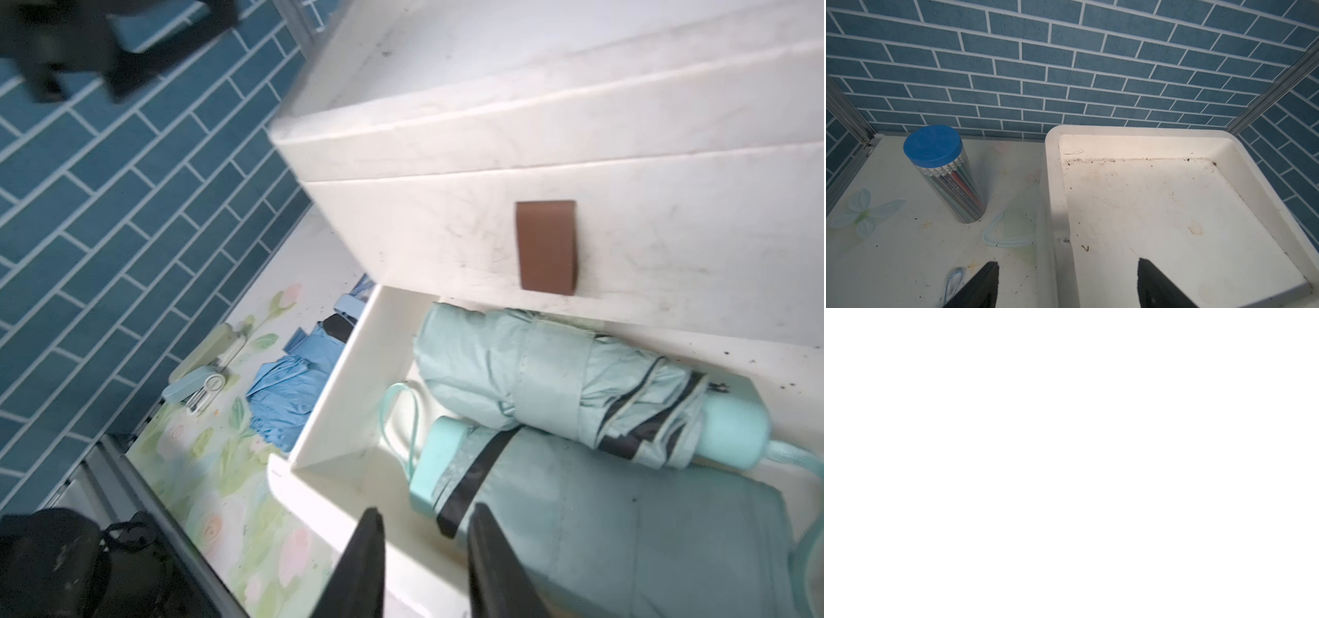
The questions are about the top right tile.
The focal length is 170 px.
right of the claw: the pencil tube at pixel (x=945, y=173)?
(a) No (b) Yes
(a) No
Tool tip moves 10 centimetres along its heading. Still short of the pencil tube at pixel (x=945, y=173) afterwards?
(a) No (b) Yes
(b) Yes
